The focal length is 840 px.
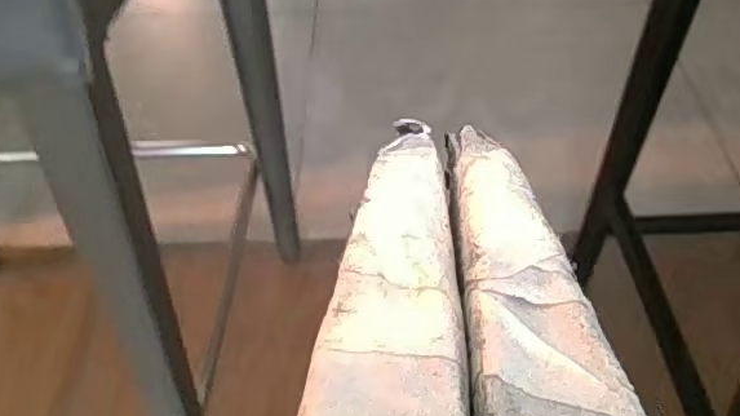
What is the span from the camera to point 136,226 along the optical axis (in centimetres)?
48.1

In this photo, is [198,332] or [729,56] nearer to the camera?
[198,332]

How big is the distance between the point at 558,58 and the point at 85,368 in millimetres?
882

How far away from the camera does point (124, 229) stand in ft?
1.527

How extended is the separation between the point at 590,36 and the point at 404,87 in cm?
34.7

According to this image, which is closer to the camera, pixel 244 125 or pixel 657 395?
pixel 657 395

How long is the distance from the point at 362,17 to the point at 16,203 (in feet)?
2.245

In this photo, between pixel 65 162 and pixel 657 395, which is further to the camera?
pixel 657 395

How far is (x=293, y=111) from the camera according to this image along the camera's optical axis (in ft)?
4.303

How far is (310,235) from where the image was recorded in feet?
3.624

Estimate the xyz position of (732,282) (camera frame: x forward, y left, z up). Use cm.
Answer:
(101.1, -44.1, -9.0)

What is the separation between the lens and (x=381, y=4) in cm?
154.4

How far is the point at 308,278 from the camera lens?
41.43 inches

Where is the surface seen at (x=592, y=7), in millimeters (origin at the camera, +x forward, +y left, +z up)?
(1501, -401, 362)

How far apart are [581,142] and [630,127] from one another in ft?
1.474

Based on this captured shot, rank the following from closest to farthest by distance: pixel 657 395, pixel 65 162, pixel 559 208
pixel 65 162
pixel 657 395
pixel 559 208

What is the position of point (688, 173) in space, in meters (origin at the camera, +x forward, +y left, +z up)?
(1.158, -0.444, 0.048)

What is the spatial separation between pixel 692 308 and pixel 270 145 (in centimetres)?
53.1

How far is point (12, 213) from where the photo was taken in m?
1.152

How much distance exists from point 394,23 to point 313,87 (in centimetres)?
23.1

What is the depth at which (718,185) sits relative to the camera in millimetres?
1137

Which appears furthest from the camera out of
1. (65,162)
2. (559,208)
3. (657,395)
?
(559,208)

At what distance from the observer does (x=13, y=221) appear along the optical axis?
113.9 cm
